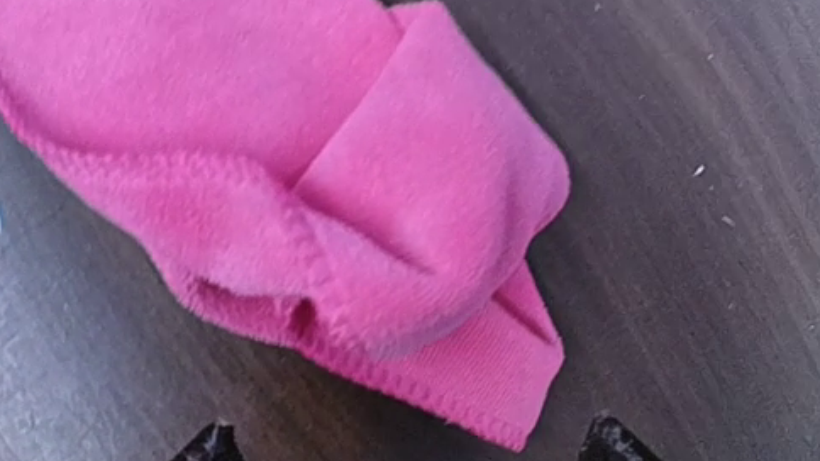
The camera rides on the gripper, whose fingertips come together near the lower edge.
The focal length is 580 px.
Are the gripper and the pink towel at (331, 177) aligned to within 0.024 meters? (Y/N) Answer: N
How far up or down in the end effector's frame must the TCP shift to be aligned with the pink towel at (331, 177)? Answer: up: 0.030 meters
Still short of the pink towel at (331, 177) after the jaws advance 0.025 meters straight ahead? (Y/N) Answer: Y
